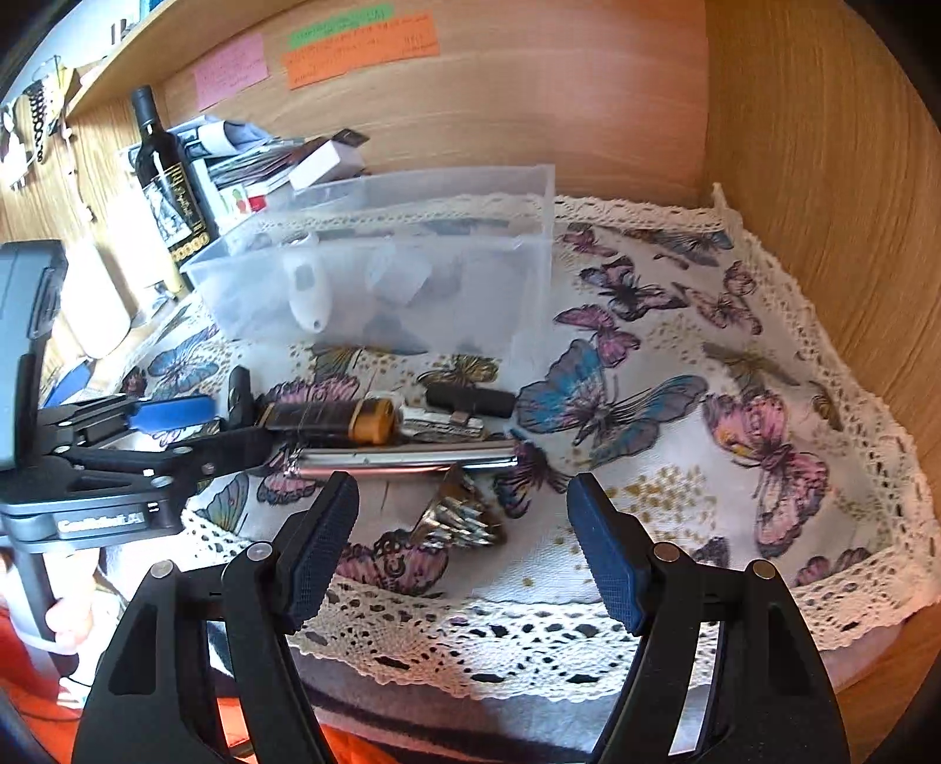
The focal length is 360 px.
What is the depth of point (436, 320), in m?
0.189
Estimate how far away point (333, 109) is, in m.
0.343
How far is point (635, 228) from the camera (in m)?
0.308
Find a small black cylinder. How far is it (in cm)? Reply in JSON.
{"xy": [471, 399], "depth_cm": 17.7}
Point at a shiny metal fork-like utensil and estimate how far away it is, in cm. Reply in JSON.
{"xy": [459, 516], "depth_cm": 12.5}
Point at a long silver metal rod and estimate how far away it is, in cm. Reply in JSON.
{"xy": [405, 459], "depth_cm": 14.7}
